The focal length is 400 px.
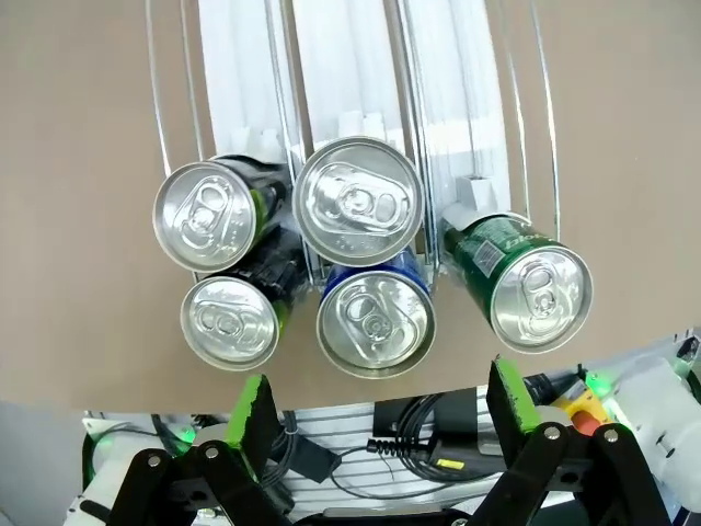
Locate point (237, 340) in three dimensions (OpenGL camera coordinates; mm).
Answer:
(-57, -36, -193)

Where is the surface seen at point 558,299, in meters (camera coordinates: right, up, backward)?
(0.093, -0.014, -0.162)

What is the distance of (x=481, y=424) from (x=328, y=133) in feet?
1.491

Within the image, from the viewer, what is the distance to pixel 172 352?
0.342m

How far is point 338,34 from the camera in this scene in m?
0.251

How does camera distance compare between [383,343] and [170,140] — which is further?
[170,140]

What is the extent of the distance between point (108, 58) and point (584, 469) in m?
0.400

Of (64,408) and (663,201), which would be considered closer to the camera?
(663,201)

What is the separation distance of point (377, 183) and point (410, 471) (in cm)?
53.7

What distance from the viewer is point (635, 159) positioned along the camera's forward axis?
10.67 inches

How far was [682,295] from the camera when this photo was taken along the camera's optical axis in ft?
1.004

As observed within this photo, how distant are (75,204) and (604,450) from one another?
1.326ft

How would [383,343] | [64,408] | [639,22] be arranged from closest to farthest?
[383,343], [639,22], [64,408]

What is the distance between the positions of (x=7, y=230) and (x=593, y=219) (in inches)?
22.67

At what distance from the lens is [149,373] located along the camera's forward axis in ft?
1.152

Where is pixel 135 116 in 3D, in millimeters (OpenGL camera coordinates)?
(-177, 125, -278)

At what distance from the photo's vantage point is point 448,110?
264 millimetres

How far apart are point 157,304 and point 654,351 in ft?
2.202

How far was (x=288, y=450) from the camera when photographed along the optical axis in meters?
0.517

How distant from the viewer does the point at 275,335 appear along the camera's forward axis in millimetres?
190

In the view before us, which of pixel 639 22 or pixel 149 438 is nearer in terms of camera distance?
pixel 639 22

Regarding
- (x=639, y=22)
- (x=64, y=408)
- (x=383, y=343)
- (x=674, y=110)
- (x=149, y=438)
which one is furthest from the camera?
(x=149, y=438)

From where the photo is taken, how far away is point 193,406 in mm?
360
